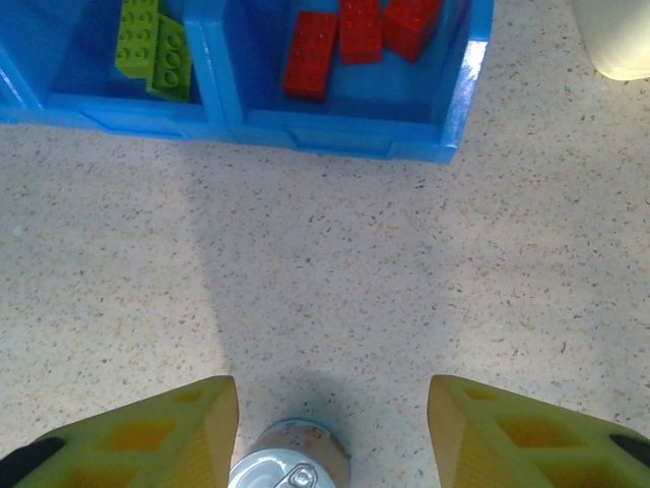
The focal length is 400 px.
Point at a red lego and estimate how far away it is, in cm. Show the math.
Position in the image: (315, 35)
Edge pixels: (291, 51), (331, 59)
Size in the image = √((331 - 291)² + (59 - 51)²) = 41 px
Real size ≈ 3.1 cm
Depth = focal length × real size / size in the image = 400 × 3.1 / 41 = 30.2 cm
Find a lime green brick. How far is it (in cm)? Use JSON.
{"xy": [168, 81], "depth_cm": 31.3}
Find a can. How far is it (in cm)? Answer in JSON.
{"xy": [297, 454], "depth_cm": 22.9}
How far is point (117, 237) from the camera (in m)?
0.326
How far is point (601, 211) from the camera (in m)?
0.285
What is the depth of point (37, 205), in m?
0.338
